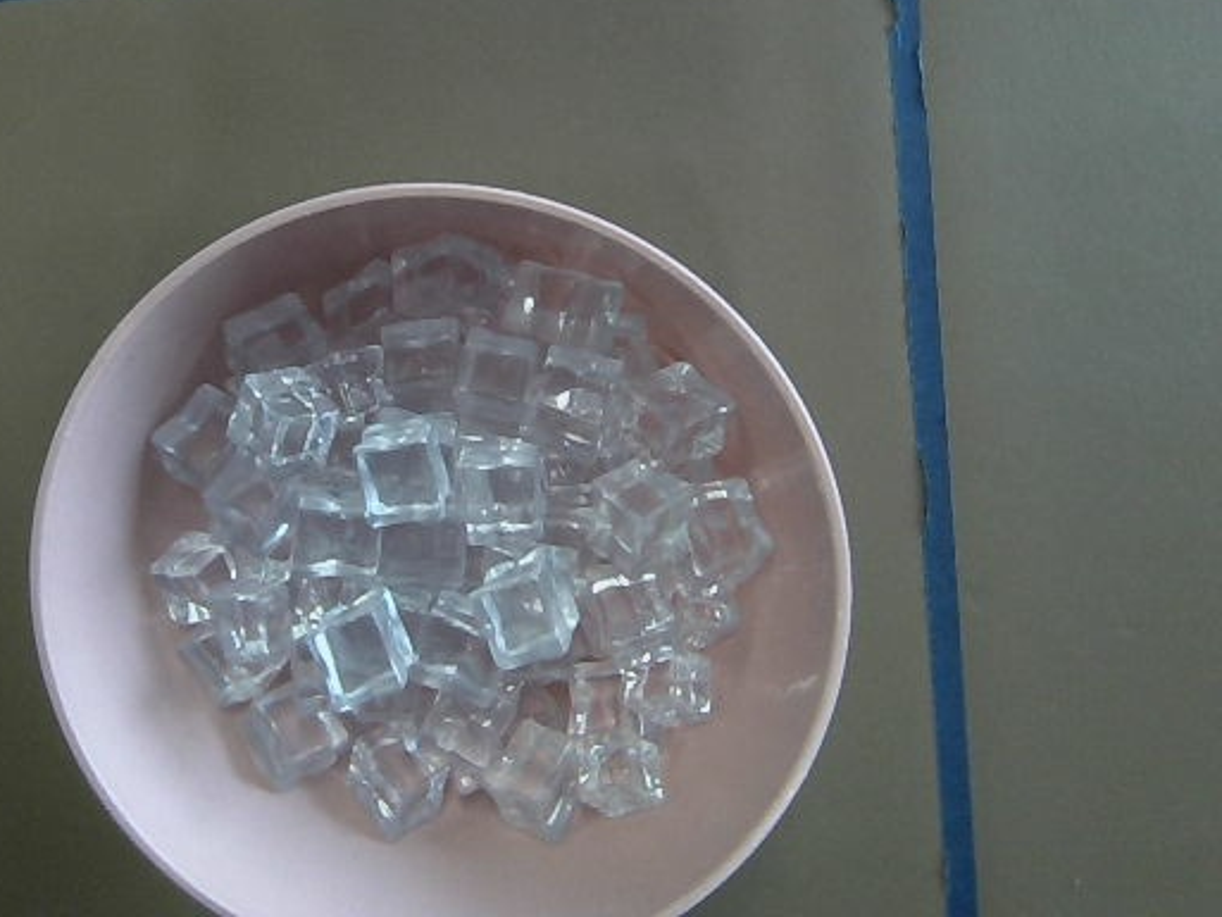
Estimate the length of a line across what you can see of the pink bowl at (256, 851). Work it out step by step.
Real span ≈ 20.1 cm
Edges: (32, 550), (846, 550)
Span in pixels = 846 − 32 = 814 px
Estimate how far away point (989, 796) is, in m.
0.361
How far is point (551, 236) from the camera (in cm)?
28.2
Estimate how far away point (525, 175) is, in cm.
35.6
